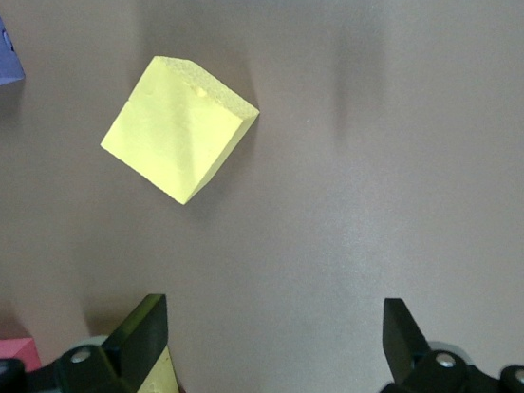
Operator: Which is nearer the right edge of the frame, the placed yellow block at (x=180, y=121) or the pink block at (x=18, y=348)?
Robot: the placed yellow block
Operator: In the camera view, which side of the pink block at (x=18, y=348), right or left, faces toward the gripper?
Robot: right
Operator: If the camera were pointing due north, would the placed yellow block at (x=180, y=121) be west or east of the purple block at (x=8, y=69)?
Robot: east
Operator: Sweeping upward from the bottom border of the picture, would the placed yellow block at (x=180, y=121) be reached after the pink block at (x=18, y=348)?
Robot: yes
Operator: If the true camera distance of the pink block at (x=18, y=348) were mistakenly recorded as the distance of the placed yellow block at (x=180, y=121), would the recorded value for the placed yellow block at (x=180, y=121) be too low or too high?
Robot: too high
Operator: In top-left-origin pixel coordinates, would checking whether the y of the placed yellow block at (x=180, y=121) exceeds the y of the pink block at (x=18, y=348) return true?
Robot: no
